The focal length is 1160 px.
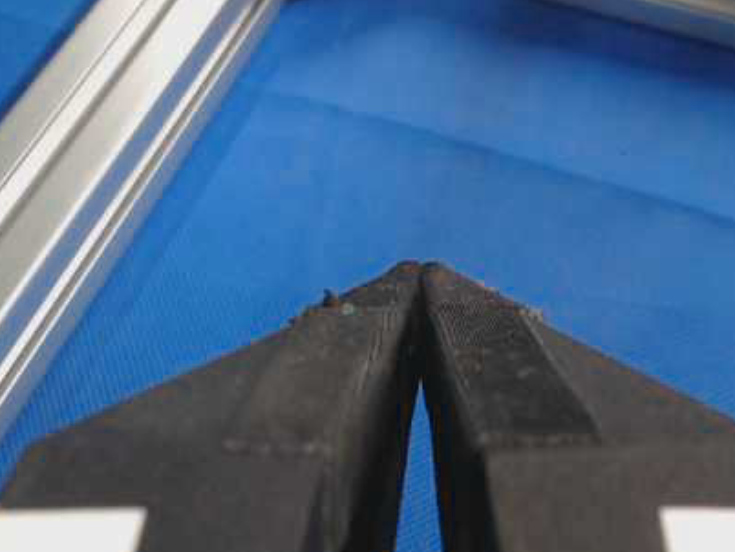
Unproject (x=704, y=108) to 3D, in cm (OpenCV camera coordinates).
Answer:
(9.0, -4.4, 30.6)

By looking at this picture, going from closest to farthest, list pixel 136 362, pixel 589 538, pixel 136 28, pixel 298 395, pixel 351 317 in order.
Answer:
pixel 589 538 → pixel 298 395 → pixel 351 317 → pixel 136 362 → pixel 136 28

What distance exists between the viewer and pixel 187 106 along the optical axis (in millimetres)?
292

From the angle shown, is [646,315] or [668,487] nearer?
[668,487]

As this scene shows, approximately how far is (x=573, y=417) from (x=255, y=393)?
25 millimetres

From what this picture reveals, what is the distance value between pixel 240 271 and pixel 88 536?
203mm

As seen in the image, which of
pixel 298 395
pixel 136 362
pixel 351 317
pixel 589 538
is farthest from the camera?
pixel 136 362

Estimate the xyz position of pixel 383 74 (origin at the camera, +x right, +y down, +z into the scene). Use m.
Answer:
(0.004, -0.055, 0.313)

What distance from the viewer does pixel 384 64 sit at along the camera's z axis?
0.315 m

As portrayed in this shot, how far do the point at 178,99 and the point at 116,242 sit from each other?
3.9cm

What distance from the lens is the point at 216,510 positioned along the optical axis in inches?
2.80

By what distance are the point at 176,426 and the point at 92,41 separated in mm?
213

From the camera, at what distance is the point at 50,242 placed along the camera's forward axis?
0.243 m

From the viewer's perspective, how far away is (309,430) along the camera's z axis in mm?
82

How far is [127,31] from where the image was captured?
0.285 m

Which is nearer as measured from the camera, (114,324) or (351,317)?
(351,317)

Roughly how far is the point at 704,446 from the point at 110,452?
0.128 ft

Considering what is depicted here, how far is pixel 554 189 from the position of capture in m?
0.288

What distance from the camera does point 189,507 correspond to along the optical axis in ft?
0.235

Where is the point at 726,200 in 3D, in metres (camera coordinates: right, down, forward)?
(0.089, -0.019, 0.286)

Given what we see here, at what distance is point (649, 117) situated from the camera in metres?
0.303

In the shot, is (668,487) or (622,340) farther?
(622,340)
